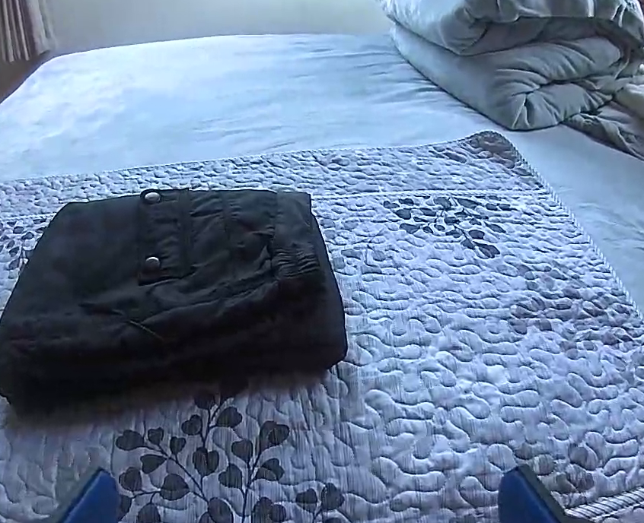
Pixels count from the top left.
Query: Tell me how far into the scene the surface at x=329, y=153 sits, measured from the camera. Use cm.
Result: I'd say 79.5 cm.
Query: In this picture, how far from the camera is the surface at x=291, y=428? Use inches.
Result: The surface at x=291, y=428 sits about 14.7 in away.
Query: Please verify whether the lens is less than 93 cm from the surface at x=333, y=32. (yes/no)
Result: No.
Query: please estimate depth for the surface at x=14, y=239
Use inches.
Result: Close to 23.3 in.
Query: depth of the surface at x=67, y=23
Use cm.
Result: I'd say 172.1 cm.
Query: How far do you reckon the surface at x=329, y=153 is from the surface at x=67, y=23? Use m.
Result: About 1.760 m, straight-line.
